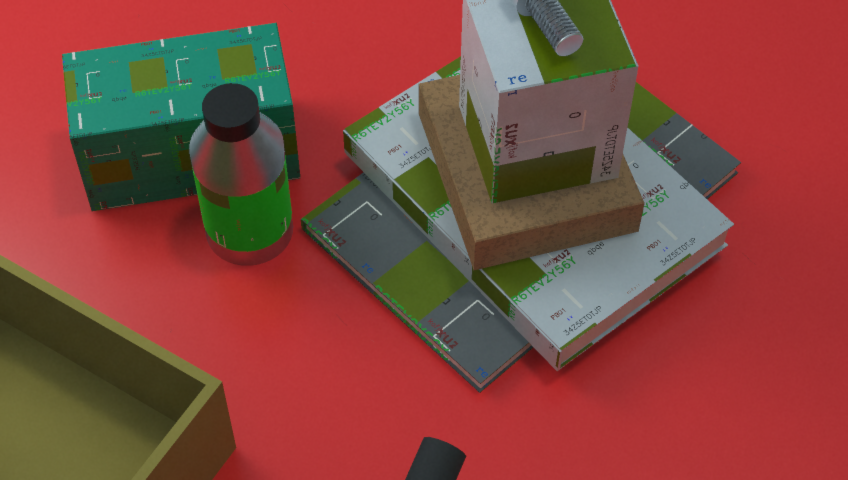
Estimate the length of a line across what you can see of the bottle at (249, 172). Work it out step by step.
Actual size ≈ 5.0 cm
Edges: (195, 181), (286, 166)
Size in pixels = √((286 − 195)² + (181 − 166)²) = 92 px
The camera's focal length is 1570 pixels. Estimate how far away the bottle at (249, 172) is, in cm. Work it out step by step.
Distance from the camera = focal length × actual size ÷ size in pixels = 1570 × 5.0 ÷ 92 = 85.3 cm
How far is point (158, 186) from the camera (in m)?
0.934
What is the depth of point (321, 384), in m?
0.878
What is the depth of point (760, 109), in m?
0.987
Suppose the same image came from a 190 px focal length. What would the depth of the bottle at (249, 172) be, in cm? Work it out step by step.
Distance from the camera = focal length × actual size ÷ size in pixels = 190 × 5.0 ÷ 92 = 10.3 cm
